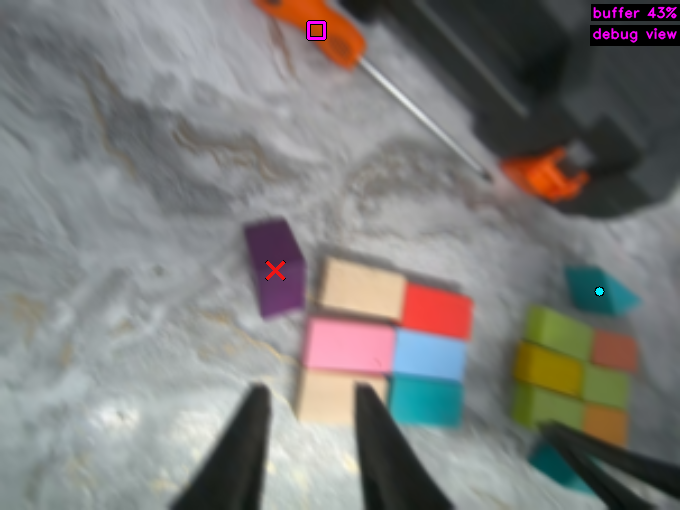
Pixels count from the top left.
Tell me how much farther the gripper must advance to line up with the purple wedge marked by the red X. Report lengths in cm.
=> 7.2
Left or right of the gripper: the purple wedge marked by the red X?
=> left
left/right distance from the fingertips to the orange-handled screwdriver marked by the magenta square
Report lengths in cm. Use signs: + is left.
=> -0.3
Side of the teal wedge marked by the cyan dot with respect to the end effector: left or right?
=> right
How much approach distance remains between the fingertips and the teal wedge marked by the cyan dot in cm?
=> 13.7
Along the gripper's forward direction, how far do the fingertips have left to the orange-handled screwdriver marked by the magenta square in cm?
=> 16.9
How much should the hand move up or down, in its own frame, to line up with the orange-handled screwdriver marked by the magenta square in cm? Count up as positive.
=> +11.9
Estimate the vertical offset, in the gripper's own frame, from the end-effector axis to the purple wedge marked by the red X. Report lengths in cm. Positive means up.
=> +0.3
